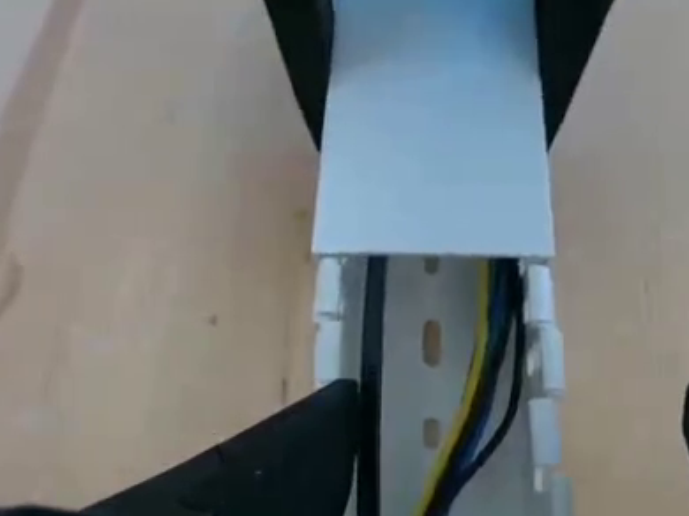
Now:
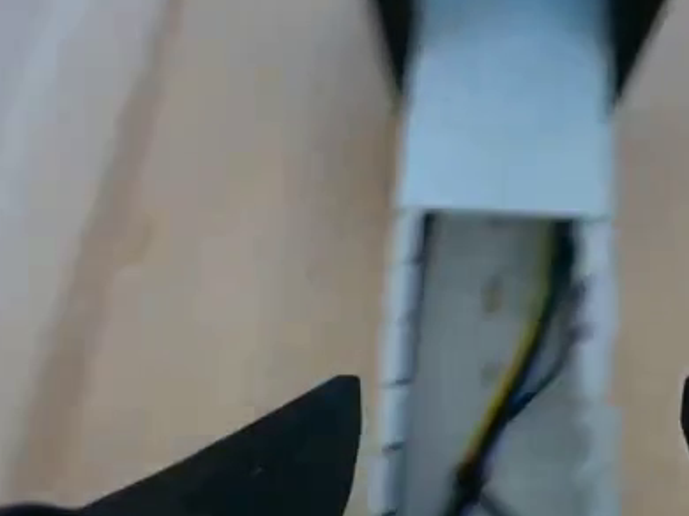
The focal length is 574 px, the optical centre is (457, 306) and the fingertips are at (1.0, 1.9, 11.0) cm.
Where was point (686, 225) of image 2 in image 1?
[624, 257]
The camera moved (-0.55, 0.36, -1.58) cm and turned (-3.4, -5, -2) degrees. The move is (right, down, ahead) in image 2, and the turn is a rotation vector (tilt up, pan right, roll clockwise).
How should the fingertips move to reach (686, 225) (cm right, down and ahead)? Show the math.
Match in image 1: (624, 257)
Lens distortion: small
With the camera's turn undone = (624, 257) rotated by (3.4, 5, 2) degrees = (684, 227)
Parallax in x = 684 - 686 = -2 px, too small to triangulate
Depth ≈ 18.0 cm
Right of the camera = (x - centre x) * depth / focal length = (686 - 457) * 18.0 / 574 = 7.2 cm
Down from the camera = (y - centre y) * depth / focal length = (225 - 306) * 18.0 / 574 = -2.5 cm
Offset = (right, down, depth) - fingertips = (7.2, -2.5, 18.0) - (1.0, 1.9, 11.0) = (6.2, -4.4, 7.0) cm
Would the fingertips close on that exact spot? no
